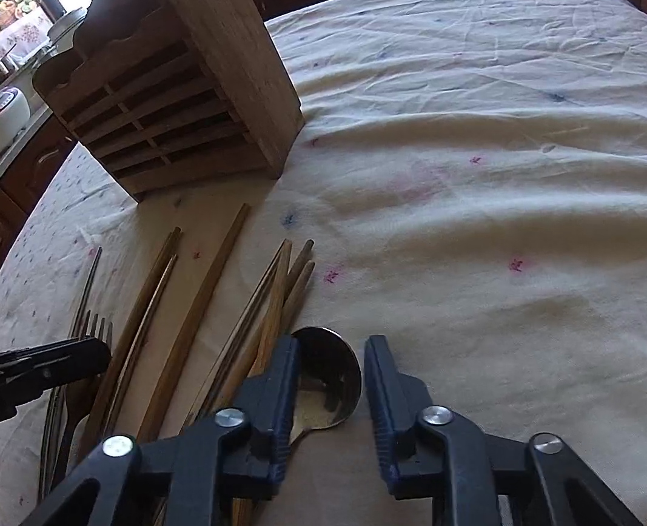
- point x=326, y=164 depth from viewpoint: 7.9 inches
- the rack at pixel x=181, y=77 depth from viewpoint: 6.5 inches
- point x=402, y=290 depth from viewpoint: 5.5 inches
